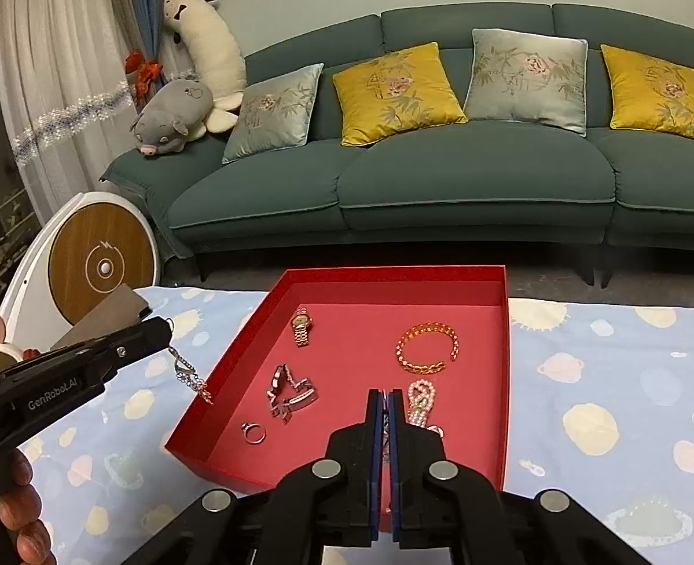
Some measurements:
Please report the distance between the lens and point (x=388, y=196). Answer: 86.3 centimetres.
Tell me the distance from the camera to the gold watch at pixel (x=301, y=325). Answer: 37.1 centimetres.
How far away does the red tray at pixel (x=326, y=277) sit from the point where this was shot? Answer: 39.3 centimetres.
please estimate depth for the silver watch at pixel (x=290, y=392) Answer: 31.5 centimetres.
